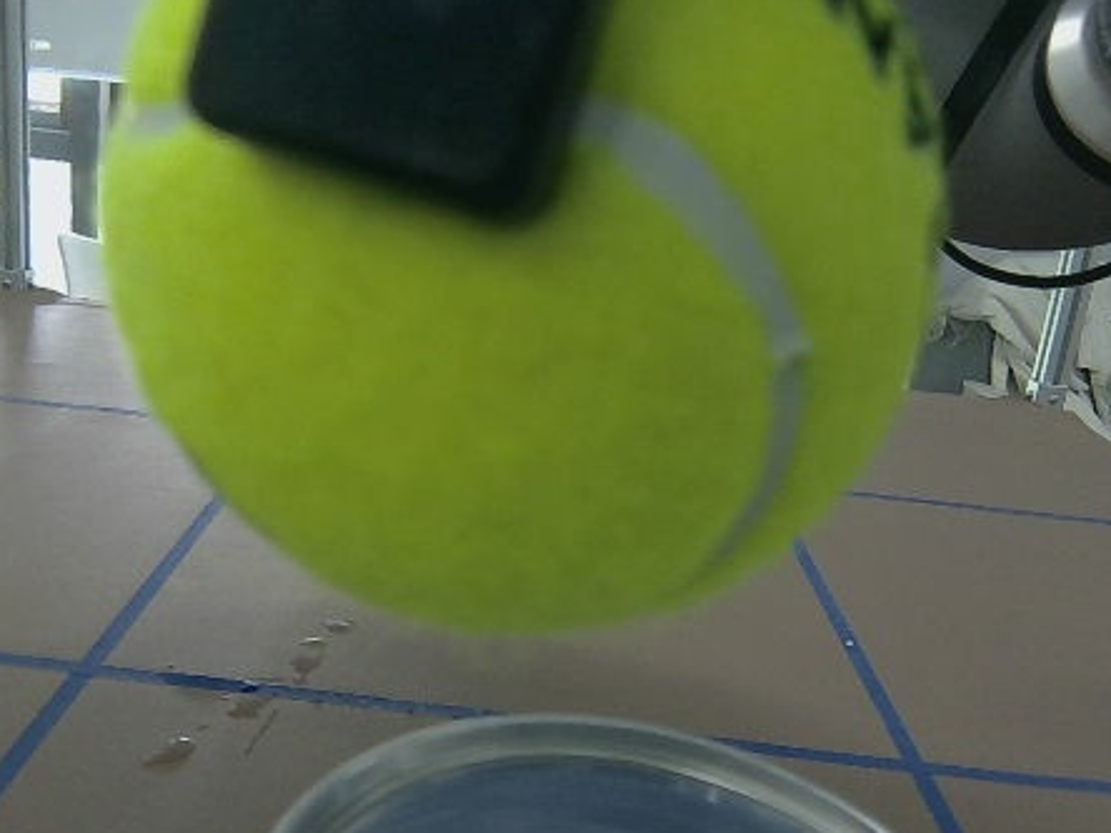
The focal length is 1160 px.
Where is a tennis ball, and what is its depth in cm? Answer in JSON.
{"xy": [561, 419], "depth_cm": 7.5}
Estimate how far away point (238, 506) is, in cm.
9.0
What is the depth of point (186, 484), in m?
0.806
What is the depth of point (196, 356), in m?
0.083
